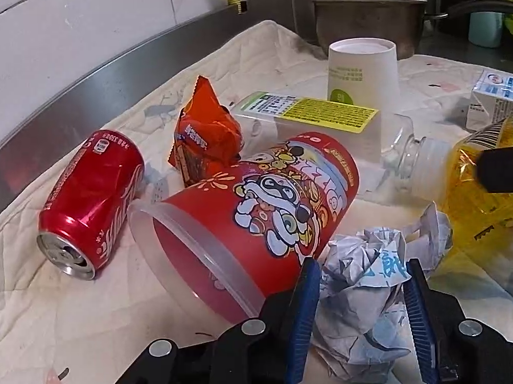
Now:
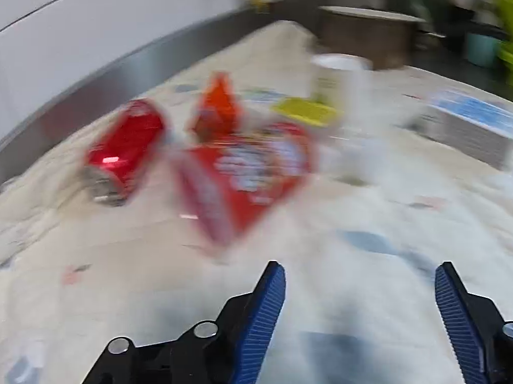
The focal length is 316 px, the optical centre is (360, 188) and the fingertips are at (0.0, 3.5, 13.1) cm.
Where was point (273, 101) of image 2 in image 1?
[277, 108]
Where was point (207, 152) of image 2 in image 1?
[208, 192]
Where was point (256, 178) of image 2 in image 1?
[289, 225]
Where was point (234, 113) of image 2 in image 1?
[229, 130]
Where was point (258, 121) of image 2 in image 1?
[265, 138]
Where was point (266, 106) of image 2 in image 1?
[270, 117]
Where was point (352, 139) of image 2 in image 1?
[396, 145]
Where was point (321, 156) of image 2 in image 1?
[361, 175]
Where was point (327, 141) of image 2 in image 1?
[364, 152]
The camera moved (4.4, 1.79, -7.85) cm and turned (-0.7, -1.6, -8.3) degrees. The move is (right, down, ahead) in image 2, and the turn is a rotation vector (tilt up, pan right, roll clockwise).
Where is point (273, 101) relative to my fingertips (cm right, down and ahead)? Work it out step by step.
In image 1: (277, 108)
Lens distortion: too large to triangulate
Estimated depth ≈ 29.6 cm
Right of the camera ≈ -8.6 cm
Down from the camera ≈ -8.6 cm
From the fingertips = (right, down, depth) - fingertips = (-8.6, -8.6, 29.6) - (0.0, 3.5, 13.1) = (-8.6, -12.1, 16.5) cm
Would closing now pinch that exact spot? no
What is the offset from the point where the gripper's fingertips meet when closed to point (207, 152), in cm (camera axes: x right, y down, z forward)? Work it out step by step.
In image 1: (208, 192)
Lens distortion: too large to triangulate
Estimated depth ≈ 19.2 cm
Right of the camera ≈ -10.2 cm
Down from the camera ≈ -2.4 cm
From the fingertips = (right, down, depth) - fingertips = (-10.2, -2.4, 19.2) - (0.0, 3.5, 13.1) = (-10.2, -5.9, 6.1) cm
Would closing now pinch that exact spot? no
